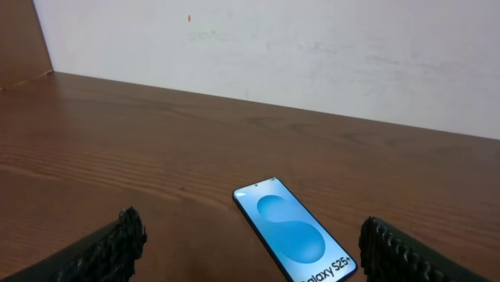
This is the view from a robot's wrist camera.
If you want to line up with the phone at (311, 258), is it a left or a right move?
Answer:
To reach the phone, the hand has to go right.
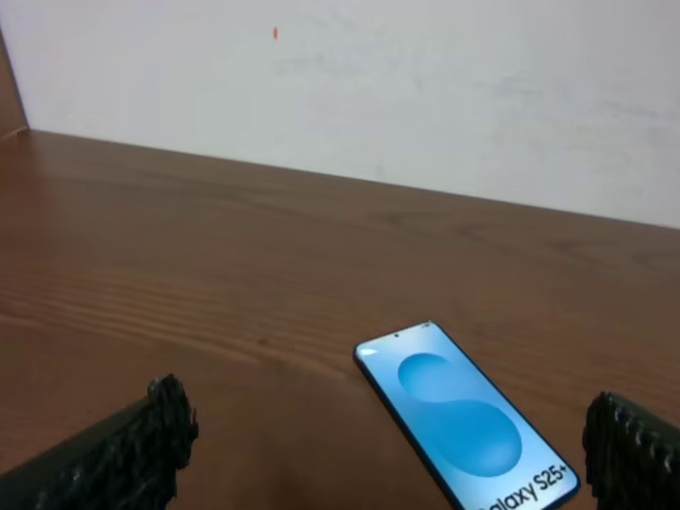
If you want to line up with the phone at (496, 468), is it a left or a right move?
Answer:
To reach the phone, the hand has to go right.
